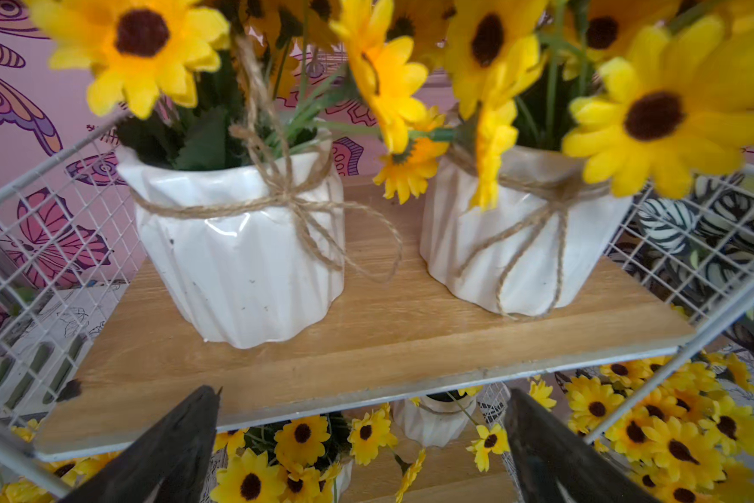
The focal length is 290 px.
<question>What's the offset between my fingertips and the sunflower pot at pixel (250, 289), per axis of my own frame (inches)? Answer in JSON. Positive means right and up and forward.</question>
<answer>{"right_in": -1.7, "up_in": 0.9, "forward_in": 1.1}</answer>
